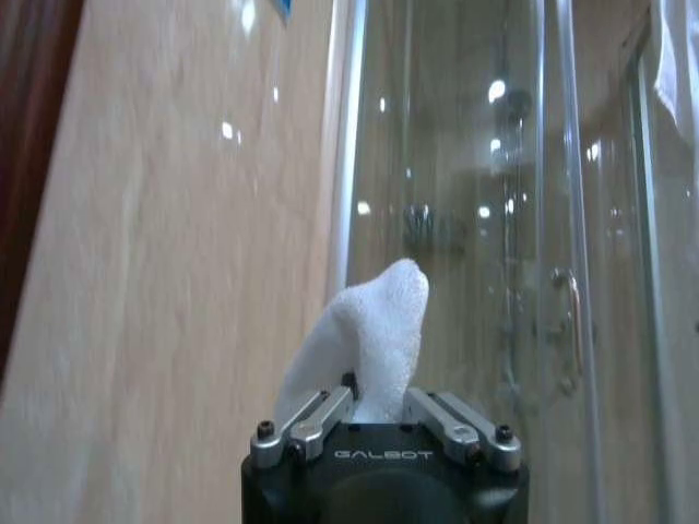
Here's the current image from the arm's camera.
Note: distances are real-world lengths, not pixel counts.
the point at column 229, row 454 distance from the point at column 418, row 236:
42.3 centimetres
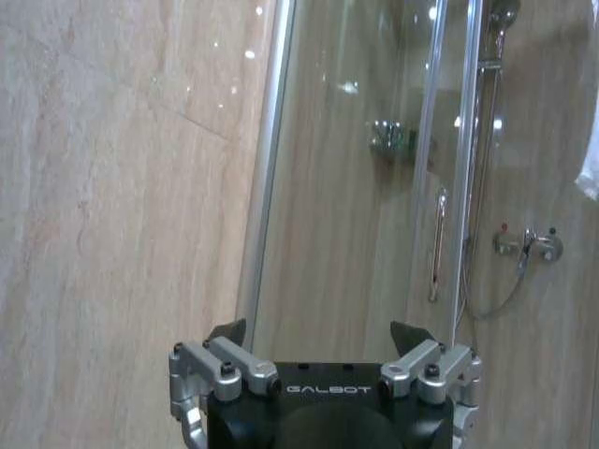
the point at column 583, row 366 distance from the point at column 21, row 231:
137.7 centimetres
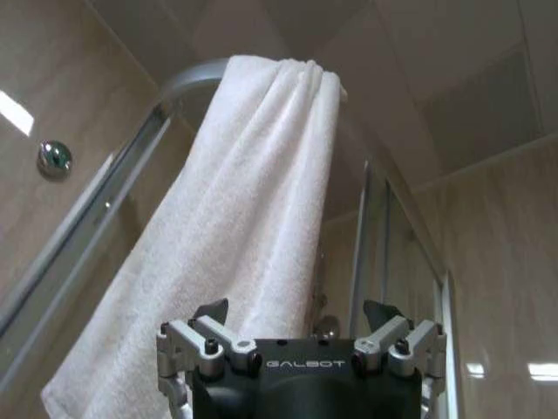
the point at column 463, row 211 distance from the point at column 306, row 202:
81.3 centimetres
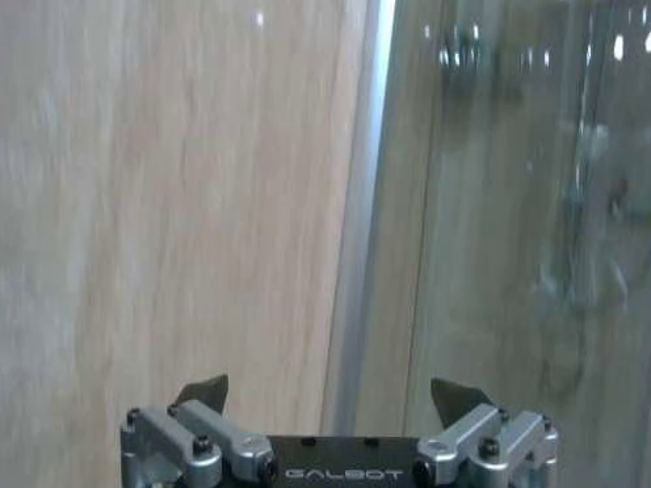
the point at column 462, row 92 distance from the point at column 523, row 344:
25.2 centimetres
